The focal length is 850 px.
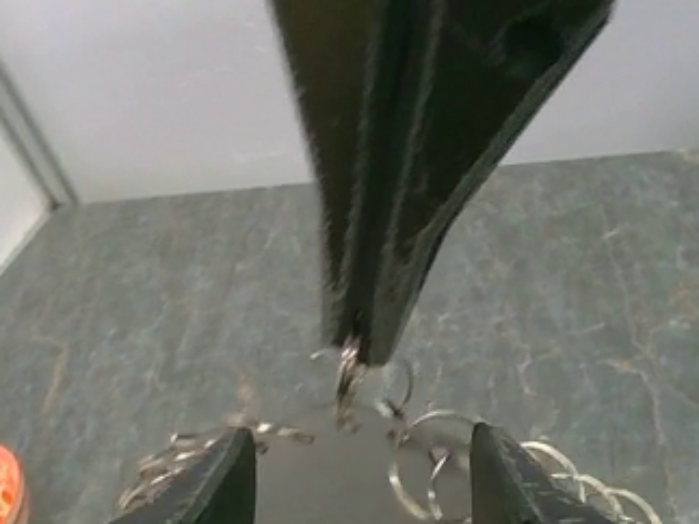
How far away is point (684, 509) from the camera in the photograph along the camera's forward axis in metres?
0.434

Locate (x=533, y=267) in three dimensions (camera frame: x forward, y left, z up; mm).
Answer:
(626, -136, -5)

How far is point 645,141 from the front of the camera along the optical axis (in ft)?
2.478

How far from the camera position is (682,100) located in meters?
0.725

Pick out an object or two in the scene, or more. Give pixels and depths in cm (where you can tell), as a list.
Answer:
- tabletop (643, 319): 55.3 cm
- small ring (349, 390)

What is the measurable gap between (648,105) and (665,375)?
0.308 m

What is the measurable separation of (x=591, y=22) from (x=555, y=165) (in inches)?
25.63

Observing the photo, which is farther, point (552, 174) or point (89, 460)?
point (552, 174)

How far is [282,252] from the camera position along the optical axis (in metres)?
0.733

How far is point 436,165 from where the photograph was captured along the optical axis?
118 millimetres

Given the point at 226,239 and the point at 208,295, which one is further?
the point at 226,239

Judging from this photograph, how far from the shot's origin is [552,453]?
476 millimetres

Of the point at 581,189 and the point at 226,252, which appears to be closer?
the point at 581,189

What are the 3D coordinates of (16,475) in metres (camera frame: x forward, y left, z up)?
(0.519, 0.207, -0.132)

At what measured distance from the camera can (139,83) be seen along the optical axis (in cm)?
85.2

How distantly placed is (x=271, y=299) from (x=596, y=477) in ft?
1.020

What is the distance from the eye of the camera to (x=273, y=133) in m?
0.850

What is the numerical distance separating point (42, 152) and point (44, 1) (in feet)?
0.562
